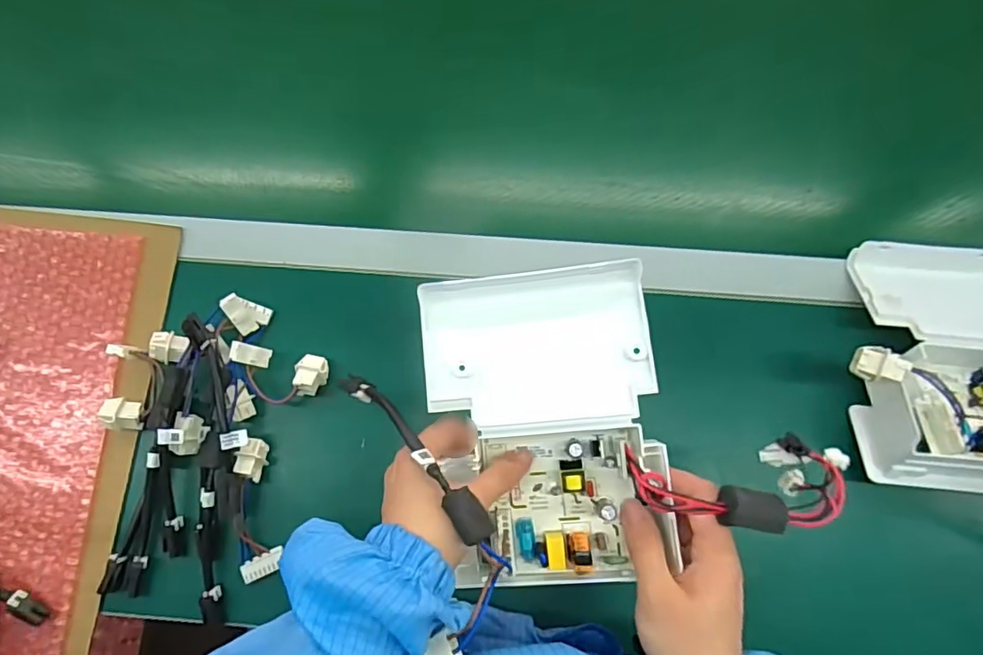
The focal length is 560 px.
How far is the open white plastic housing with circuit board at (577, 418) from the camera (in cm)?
33.5
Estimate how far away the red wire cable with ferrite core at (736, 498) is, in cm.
32.5
